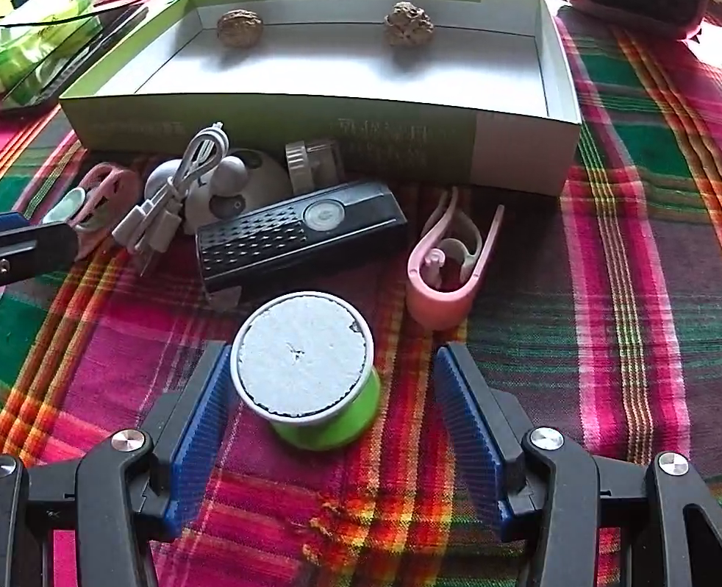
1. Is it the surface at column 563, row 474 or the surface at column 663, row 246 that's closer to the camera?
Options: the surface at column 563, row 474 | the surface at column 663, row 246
the surface at column 563, row 474
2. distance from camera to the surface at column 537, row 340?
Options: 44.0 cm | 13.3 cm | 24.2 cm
13.3 cm
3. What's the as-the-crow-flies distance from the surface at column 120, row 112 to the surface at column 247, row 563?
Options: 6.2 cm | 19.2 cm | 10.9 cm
19.2 cm
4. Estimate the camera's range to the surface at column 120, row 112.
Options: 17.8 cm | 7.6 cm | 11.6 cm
17.8 cm
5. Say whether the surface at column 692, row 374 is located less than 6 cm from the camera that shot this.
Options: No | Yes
No
